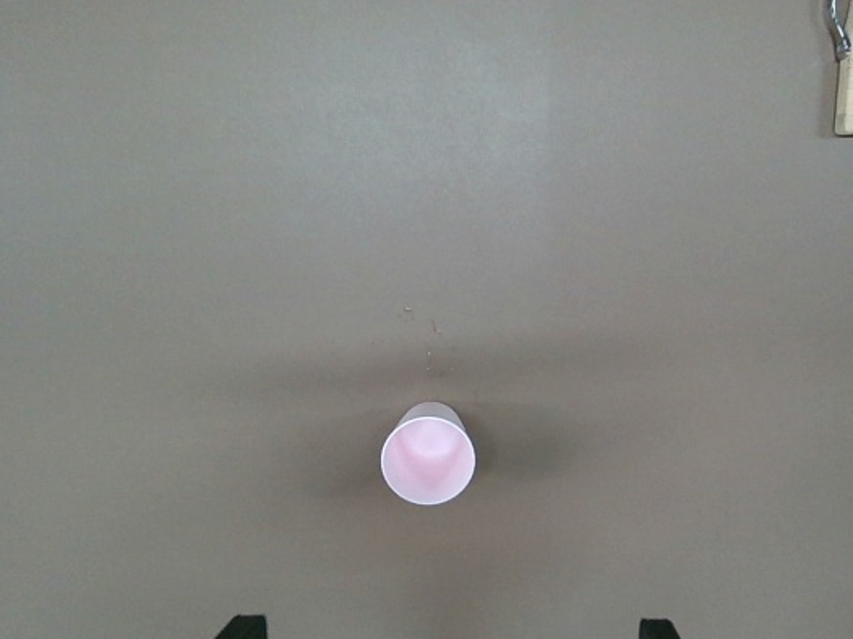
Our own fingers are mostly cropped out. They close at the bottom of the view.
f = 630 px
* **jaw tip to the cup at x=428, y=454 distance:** 0.386 meters.
